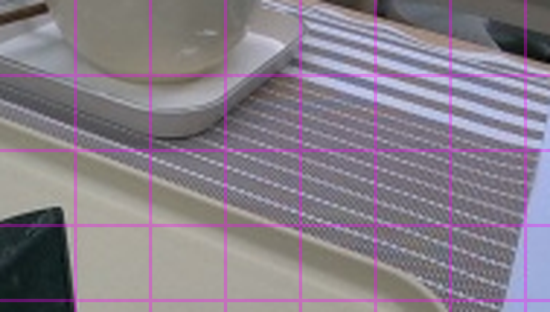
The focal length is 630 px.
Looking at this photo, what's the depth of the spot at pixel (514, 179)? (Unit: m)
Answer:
Approximately 0.295 m.
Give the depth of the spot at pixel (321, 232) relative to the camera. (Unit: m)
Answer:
Around 0.247 m.
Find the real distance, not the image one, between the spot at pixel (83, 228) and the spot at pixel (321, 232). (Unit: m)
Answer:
The distance is about 0.089 m.
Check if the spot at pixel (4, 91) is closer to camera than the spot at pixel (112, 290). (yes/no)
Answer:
no
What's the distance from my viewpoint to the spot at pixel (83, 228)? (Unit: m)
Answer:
Around 0.233 m.
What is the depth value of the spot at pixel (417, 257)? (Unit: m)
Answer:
Its depth is about 0.240 m.
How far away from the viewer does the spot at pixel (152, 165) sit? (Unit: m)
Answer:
Roughly 0.275 m from the viewpoint.
